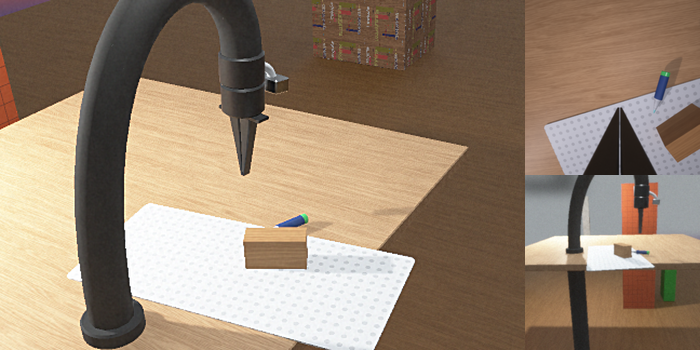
Q1. Please verify whether the lens is less than 50 centimetres from point (559, 128). (yes/no)
A1. yes

Q2. is the block at (688, 131) further away than 9 centimetres from cam
(yes/no)
A2. yes

Q3. Give me the range from the camera to point (635, 139). Report lengths in centimetres. No need to be exact. Spell it out.
A3. eight centimetres

Q4. i need the depth for the marker at (660, 89)
Report lengths in centimetres. No need to be exact. Spell it out.
A4. twenty centimetres

